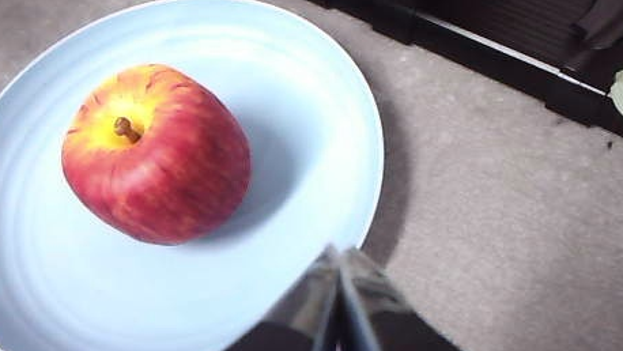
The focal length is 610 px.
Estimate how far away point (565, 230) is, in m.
0.27
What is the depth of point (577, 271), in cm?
25.9
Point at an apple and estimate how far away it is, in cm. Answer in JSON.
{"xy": [155, 155], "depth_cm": 22.6}
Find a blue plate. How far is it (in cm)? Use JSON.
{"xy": [76, 301], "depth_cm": 27.1}
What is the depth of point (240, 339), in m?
0.09
